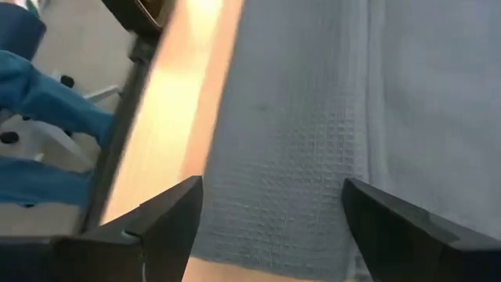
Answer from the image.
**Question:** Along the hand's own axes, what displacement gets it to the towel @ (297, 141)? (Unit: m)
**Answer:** Right: 0.011 m / up: 0.014 m / forward: 0.018 m

